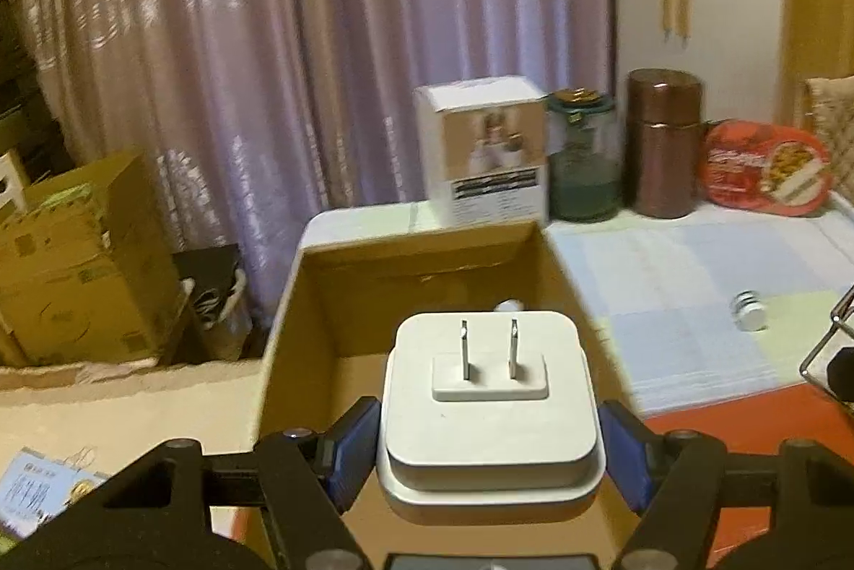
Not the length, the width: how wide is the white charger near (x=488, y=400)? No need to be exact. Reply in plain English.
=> About 5 cm, judging by the image.
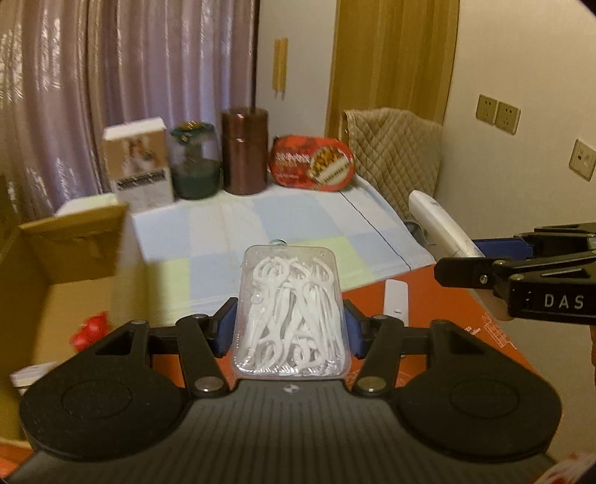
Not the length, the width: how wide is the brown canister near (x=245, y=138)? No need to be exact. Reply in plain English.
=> About 11 cm, judging by the image.
